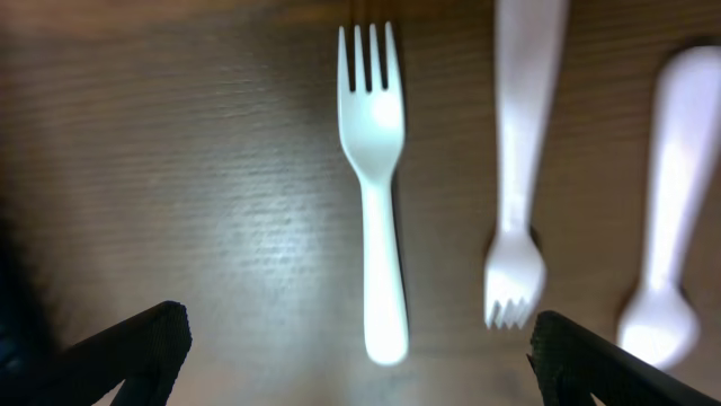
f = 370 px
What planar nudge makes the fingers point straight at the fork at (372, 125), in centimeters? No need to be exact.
right by 1, up by 4
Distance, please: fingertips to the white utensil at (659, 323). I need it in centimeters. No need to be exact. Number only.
17
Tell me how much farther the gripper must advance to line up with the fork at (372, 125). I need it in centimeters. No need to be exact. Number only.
8
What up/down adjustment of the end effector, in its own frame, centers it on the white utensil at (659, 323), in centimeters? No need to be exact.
down by 6
